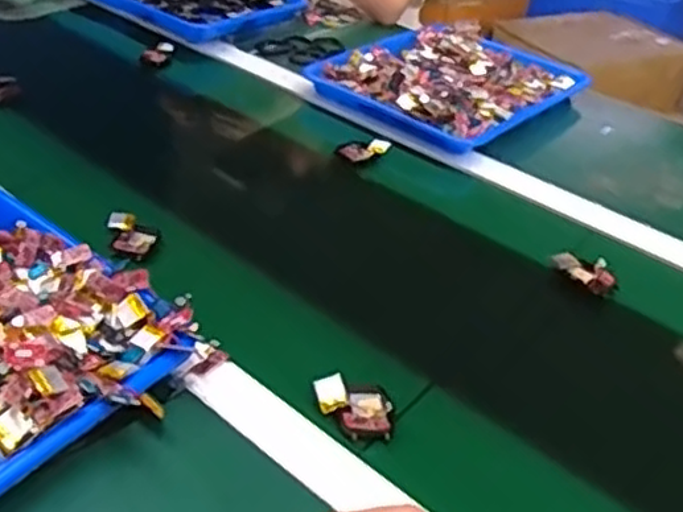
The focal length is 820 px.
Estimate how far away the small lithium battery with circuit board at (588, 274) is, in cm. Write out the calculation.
Endpoints: (554, 254), (615, 290)
Actual size ≈ 6.2 cm
Size in the image = √((615 - 554)² + (290 - 254)²) = 71 px
Depth = focal length × actual size / size in the image = 820 × 6.2 / 71 = 71.6 cm
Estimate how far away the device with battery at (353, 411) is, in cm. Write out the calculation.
Endpoints: (314, 394), (393, 424)
Actual size ≈ 5.8 cm
Size in the image = √((393 - 314)² + (424 - 394)²) = 85 px
Depth = focal length × actual size / size in the image = 820 × 5.8 / 85 = 56.0 cm
